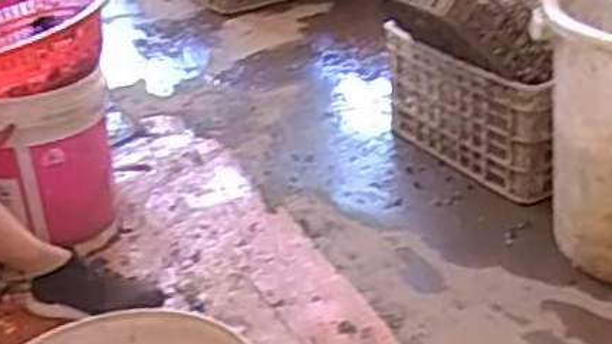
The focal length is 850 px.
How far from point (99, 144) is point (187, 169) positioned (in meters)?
0.414

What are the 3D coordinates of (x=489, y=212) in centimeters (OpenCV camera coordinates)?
(39.6, 8.7, 182.1)

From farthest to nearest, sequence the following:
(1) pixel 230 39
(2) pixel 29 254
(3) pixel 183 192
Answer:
1. (1) pixel 230 39
2. (3) pixel 183 192
3. (2) pixel 29 254

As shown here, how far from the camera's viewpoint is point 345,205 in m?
1.896

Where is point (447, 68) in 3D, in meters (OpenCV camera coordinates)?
(0.320, -0.233, 1.909)

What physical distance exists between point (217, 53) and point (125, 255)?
1266 mm

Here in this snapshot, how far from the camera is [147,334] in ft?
3.155

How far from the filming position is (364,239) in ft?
5.777

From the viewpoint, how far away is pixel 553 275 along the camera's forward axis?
1605 millimetres

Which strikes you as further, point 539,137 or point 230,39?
point 230,39

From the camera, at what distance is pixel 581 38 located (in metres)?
1.408

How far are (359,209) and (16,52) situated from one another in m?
0.769

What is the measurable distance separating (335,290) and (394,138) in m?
0.678

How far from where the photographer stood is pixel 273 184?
200.7 cm

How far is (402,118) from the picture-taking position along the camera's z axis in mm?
2156

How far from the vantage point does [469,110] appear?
1908 millimetres

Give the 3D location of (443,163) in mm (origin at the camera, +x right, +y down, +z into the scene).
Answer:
(329, -21, 2023)

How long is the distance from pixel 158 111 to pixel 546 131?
44.87 inches

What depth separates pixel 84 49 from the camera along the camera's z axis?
164.8 centimetres

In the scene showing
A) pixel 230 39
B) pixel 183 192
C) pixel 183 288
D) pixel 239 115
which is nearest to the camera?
pixel 183 288

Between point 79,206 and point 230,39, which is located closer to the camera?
point 79,206

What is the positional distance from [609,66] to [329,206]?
73.4 centimetres

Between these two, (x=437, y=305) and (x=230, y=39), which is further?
(x=230, y=39)
